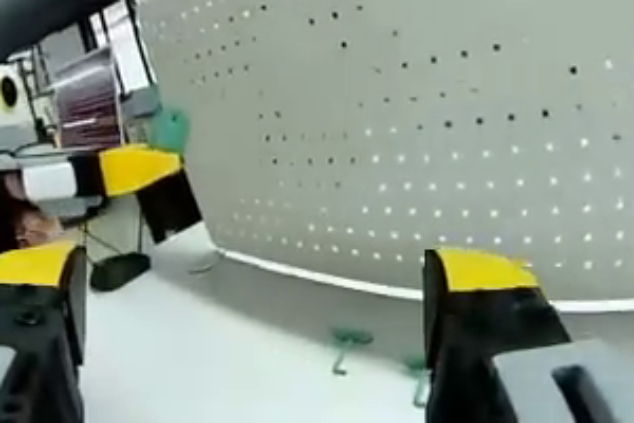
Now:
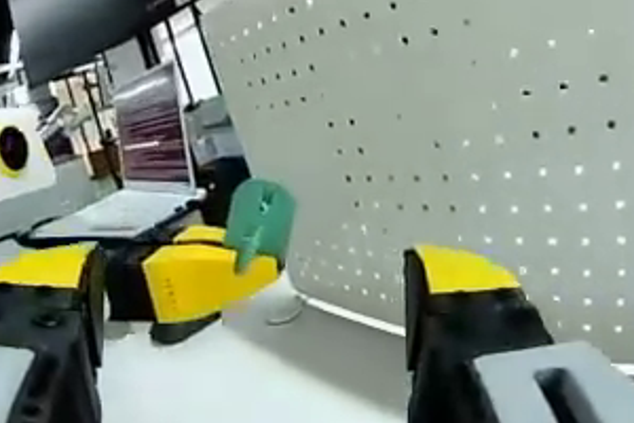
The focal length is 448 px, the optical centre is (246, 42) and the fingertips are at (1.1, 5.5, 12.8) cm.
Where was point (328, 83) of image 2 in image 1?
[258, 65]
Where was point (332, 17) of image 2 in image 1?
[264, 7]
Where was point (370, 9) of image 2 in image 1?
[303, 4]
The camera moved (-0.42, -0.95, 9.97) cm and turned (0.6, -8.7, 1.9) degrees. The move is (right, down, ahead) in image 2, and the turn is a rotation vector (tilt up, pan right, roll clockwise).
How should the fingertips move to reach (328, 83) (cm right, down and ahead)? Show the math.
In image 1: (258, 65)
Lens distortion: too large to triangulate
Estimated depth ≈ 36.7 cm
Right of the camera = (x - centre x) × depth / focal length = (328 - 246) × 36.7 / 448 = 6.7 cm
Down from the camera = (y - centre y) × depth / focal length = (83 - 42) × 36.7 / 448 = 3.4 cm
Offset = (right, down, depth) - fingertips = (6.7, 3.4, 36.7) - (1.1, 5.5, 12.8) = (5.6, -2.1, 23.9) cm
Is that point where the fingertips would close? no
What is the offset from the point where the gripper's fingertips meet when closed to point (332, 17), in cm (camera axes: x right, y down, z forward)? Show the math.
In image 1: (264, 7)
Lens distortion: too large to triangulate
Estimated depth ≈ 34.6 cm
Right of the camera = (x - centre x) × depth / focal length = (332 - 246) × 34.6 / 448 = 6.6 cm
Down from the camera = (y - centre y) × depth / focal length = (17 - 42) × 34.6 / 448 = -1.9 cm
Offset = (right, down, depth) - fingertips = (6.6, -1.9, 34.6) - (1.1, 5.5, 12.8) = (5.5, -7.4, 21.8) cm
Is that point where the fingertips would close? no
